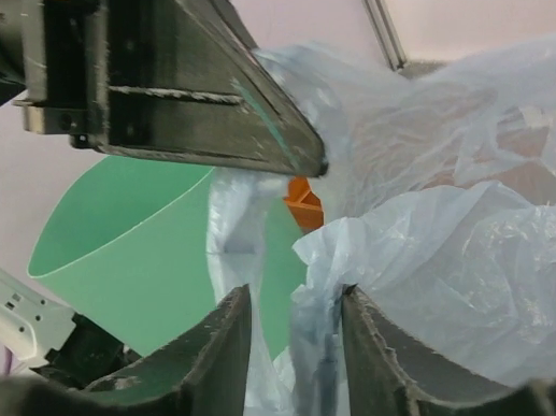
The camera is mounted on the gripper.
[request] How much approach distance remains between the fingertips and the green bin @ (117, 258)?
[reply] 12.4 cm
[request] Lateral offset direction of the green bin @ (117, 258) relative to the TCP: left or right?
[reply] Left
